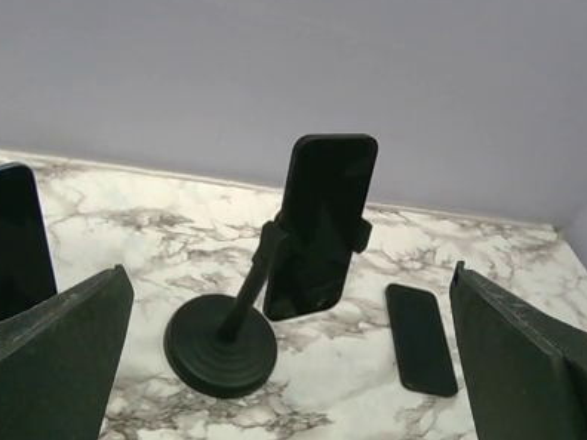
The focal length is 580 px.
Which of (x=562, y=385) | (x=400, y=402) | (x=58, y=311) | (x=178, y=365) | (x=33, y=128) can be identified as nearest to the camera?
(x=562, y=385)

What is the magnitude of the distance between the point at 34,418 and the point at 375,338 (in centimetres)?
58.8

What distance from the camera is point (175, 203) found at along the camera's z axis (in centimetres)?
70.2

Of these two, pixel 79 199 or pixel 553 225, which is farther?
pixel 553 225

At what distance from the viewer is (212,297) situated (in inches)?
23.80

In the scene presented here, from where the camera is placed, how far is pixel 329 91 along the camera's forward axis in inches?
27.94

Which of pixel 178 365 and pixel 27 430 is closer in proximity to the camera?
pixel 27 430

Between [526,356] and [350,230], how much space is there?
1.114ft

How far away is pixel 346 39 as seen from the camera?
2.174ft

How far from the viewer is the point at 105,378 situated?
13.7cm

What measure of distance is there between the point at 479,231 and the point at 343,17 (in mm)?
438

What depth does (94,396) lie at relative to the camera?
13.0 centimetres

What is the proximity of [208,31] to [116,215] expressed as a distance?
8.87 inches

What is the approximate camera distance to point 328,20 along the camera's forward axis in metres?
0.640

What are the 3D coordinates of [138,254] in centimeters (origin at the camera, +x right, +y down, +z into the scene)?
(-16.5, 3.6, 62.6)

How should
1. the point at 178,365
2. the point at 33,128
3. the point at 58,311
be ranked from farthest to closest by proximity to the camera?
1. the point at 33,128
2. the point at 178,365
3. the point at 58,311

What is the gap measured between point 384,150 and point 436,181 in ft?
0.396

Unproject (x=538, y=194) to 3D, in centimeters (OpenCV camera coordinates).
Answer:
(41.0, -4.2, 95.3)

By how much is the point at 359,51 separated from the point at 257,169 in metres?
0.206

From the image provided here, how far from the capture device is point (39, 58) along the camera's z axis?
0.601 m

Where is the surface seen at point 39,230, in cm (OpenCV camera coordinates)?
(-19.3, 0.8, 44.7)

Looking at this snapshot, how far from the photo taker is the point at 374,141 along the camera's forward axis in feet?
1.341

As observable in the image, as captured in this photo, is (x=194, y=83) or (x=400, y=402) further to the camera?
(x=194, y=83)
